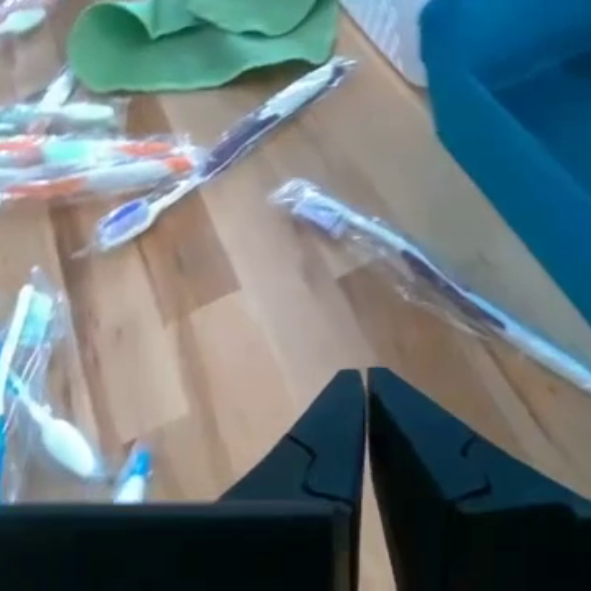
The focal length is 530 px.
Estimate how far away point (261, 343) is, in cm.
25.1
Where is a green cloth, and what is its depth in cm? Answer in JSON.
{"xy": [151, 43], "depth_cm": 37.5}
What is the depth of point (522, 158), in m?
0.214
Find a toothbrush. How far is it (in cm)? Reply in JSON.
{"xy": [130, 220], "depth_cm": 28.4}
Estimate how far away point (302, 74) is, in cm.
33.9
